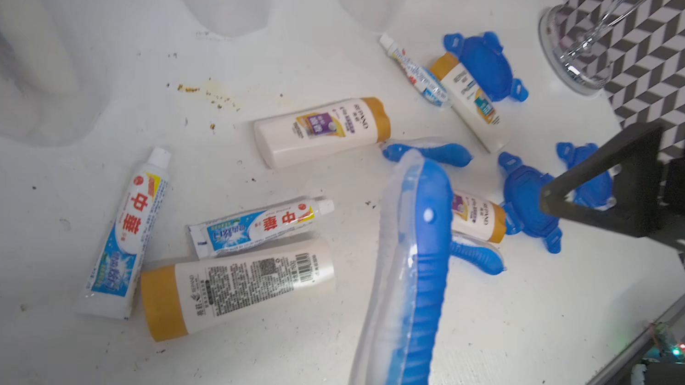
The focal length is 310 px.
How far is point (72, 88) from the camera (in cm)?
21.6
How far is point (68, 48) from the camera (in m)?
0.222
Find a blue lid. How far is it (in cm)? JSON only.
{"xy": [477, 51], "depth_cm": 40.7}
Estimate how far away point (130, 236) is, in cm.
20.0
